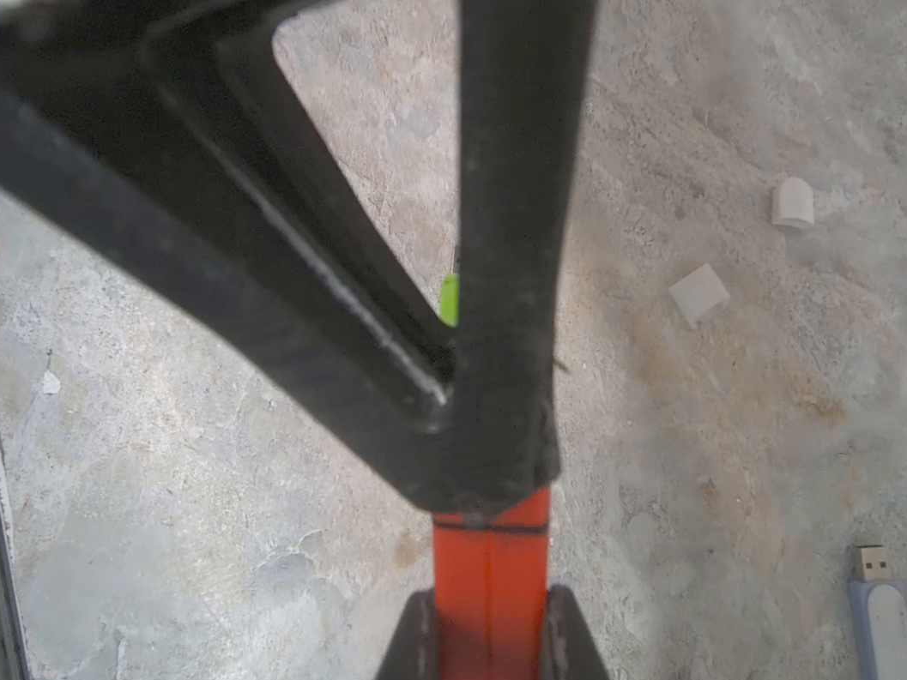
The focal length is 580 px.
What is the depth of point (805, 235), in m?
0.263
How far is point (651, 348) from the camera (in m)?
0.246
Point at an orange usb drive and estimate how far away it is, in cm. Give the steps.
Location: (488, 559)
Endpoints: (434, 600), (546, 602)
Apparent span = sqrt((546 - 434)**2 + (602 - 600)**2) = 112 px
True span ~ 1.6 cm
Depth = focal length * true span / apparent span = 580 * 1.6 / 112 = 8.3 cm
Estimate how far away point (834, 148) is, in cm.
27.3
